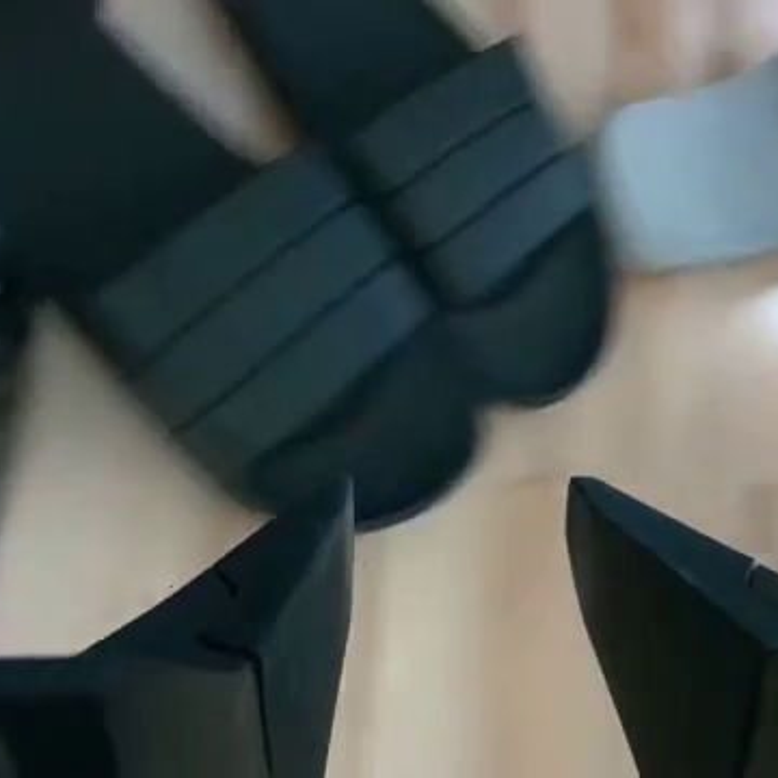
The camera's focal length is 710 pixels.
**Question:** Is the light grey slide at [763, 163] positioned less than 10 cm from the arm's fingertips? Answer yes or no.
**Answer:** No

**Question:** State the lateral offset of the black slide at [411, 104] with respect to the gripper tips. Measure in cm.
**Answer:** Left 1.1 cm

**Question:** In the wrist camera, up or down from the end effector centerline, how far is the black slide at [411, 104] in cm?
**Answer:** Up 6.3 cm

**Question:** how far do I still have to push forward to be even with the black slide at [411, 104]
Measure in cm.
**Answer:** 16.6 cm

